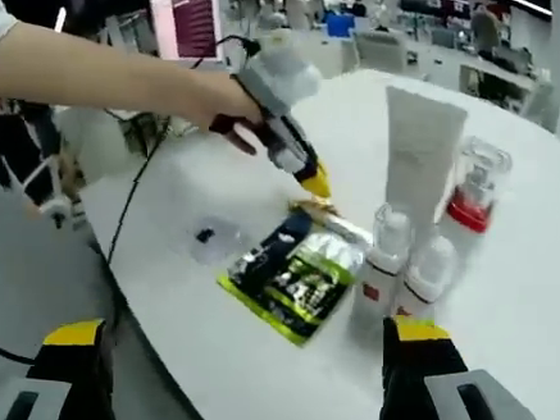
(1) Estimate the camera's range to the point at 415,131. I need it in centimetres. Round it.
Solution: Approx. 17 cm
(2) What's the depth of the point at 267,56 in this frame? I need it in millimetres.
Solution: Approx. 225 mm
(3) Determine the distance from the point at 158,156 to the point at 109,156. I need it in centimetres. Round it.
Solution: Approx. 144 cm
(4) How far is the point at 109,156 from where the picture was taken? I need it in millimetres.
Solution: Approx. 1604 mm
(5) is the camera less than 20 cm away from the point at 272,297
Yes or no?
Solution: No
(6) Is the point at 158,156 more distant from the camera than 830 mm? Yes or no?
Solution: No
